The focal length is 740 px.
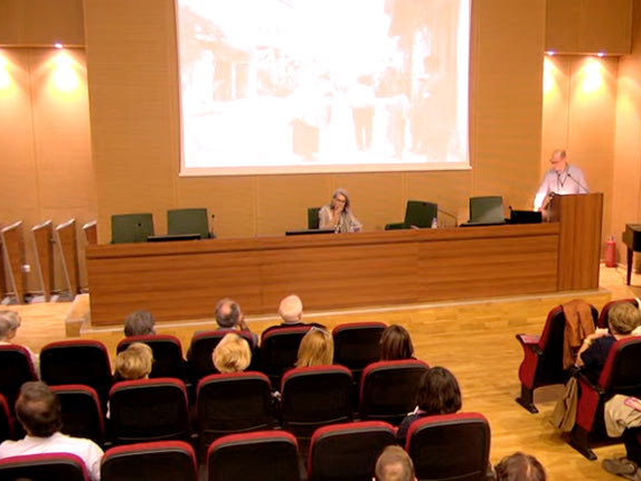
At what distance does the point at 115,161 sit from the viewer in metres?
8.87

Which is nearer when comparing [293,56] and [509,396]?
[509,396]

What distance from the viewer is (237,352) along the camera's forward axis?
4251mm

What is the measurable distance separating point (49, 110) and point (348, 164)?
392cm

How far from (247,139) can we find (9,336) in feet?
15.7

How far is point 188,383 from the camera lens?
492 cm

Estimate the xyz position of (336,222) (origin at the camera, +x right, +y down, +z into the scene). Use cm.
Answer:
(18, -21, 832)

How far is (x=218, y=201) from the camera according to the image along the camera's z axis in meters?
9.22

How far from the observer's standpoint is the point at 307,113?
30.7ft

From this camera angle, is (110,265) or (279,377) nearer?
(279,377)

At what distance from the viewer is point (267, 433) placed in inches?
128

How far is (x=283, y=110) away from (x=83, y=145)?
270 centimetres

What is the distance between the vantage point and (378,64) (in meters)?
9.42

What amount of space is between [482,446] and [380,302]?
4263 mm

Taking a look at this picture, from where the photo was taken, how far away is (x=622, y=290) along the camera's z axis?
9464mm

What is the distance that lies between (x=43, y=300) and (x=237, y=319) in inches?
210

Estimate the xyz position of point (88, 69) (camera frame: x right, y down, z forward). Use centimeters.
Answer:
(-271, -200, 867)

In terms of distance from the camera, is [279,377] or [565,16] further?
[565,16]

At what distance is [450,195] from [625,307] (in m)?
5.26

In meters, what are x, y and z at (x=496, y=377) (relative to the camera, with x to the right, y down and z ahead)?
(1.51, 1.18, 6.28)

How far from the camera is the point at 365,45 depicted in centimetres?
935

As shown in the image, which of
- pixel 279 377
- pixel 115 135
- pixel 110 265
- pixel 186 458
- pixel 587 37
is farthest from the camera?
pixel 587 37

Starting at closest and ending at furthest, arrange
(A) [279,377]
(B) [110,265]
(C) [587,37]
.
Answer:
(A) [279,377], (B) [110,265], (C) [587,37]
